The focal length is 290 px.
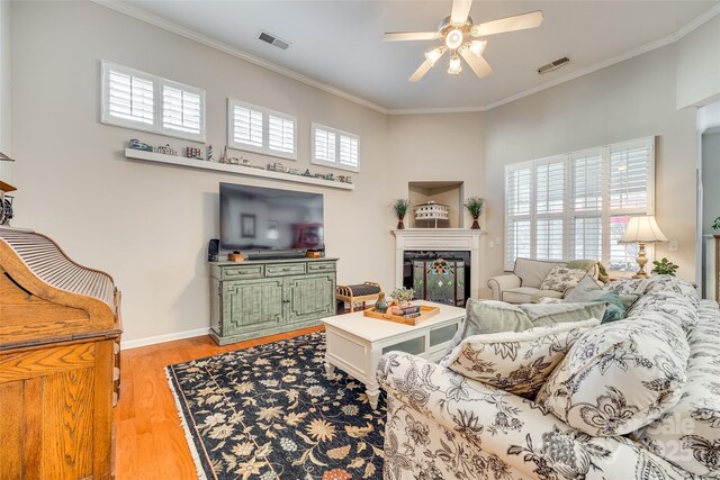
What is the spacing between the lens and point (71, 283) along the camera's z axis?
119 cm

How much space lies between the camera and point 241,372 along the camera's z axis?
8.18 ft

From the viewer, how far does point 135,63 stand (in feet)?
10.2

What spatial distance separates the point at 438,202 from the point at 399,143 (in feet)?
4.69

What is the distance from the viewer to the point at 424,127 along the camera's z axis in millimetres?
5520

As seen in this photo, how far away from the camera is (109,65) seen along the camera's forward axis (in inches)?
116

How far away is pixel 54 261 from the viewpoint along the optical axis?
1387 mm

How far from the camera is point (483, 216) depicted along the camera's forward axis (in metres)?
5.36

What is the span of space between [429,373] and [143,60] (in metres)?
4.11

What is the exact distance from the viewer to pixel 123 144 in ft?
9.92

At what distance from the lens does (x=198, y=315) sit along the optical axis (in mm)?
3473

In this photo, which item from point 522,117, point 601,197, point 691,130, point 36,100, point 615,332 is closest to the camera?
point 615,332

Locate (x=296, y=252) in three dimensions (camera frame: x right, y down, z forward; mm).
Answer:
(-898, 175, 4133)

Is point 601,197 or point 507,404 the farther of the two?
point 601,197

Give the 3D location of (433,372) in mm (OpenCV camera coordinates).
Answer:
(278, 501, 1105)

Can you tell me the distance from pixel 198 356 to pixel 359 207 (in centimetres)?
326

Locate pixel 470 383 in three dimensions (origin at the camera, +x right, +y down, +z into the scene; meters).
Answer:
(0.39, 0.50, 1.03)

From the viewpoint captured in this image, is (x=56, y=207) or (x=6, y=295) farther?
(x=56, y=207)

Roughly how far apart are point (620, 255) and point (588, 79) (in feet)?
8.28

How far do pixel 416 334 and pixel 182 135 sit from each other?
3.33 m

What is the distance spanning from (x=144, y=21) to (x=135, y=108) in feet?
3.22

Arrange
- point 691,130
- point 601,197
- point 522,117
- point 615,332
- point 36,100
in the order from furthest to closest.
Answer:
point 522,117
point 601,197
point 691,130
point 36,100
point 615,332

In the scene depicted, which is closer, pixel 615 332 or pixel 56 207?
pixel 615 332
